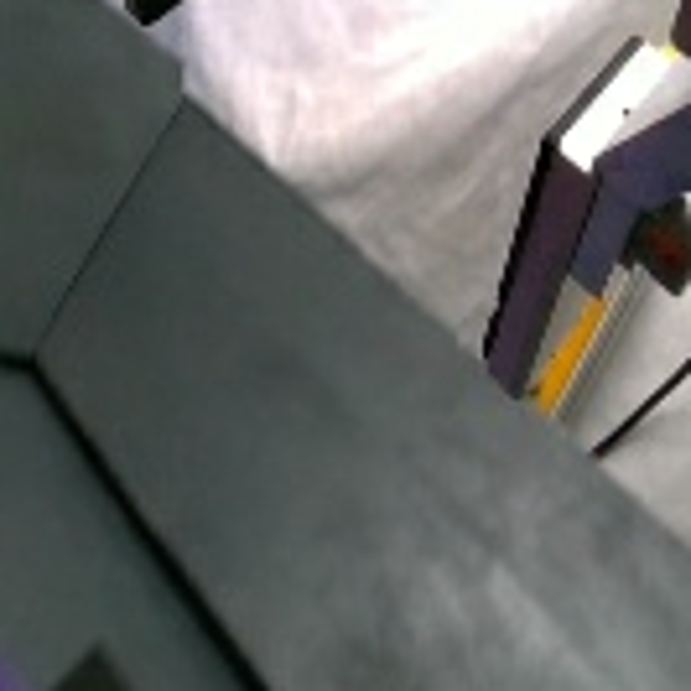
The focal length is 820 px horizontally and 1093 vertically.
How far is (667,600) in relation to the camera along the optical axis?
412 mm

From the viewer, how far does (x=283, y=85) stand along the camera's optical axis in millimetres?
659

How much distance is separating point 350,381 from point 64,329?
17.2 cm

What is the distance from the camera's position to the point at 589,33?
0.560 m

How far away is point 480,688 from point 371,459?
0.347ft

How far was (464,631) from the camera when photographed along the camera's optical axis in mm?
392

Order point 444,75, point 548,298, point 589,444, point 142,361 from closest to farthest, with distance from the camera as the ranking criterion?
point 548,298
point 142,361
point 589,444
point 444,75

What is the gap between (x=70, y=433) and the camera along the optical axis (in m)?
0.449

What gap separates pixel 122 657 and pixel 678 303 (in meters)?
0.394

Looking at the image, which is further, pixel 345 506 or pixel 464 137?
pixel 464 137

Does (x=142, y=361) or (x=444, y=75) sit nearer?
(x=142, y=361)

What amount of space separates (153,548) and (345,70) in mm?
345

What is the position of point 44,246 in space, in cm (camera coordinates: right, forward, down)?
(-18.2, 47.7, -4.5)

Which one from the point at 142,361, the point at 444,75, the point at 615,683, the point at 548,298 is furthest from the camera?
the point at 444,75

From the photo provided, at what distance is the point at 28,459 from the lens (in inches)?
15.69

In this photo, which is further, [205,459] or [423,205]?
[423,205]

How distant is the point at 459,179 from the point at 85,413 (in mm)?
295

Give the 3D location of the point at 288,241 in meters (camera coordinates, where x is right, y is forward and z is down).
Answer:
(-0.038, 0.532, -0.051)

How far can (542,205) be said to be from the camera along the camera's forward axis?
0.114m

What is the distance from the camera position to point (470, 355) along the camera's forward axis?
489mm

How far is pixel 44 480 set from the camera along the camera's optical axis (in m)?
0.394

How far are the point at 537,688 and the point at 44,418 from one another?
0.902ft

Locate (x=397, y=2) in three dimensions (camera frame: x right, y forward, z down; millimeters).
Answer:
(40, 632, -201)
